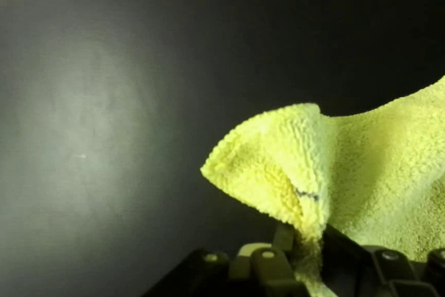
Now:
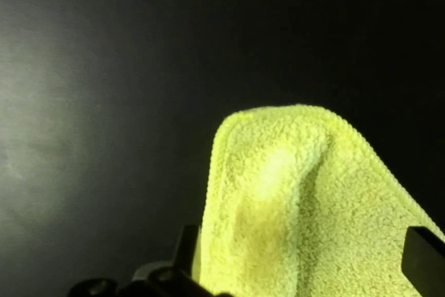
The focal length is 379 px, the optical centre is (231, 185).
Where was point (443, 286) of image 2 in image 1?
on the gripper
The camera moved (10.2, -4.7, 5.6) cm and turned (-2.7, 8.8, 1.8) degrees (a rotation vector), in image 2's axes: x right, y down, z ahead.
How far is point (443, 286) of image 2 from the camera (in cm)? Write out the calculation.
Same point in image 1: it moves with the camera, so can't triangulate
Depth ≈ 13.2 cm
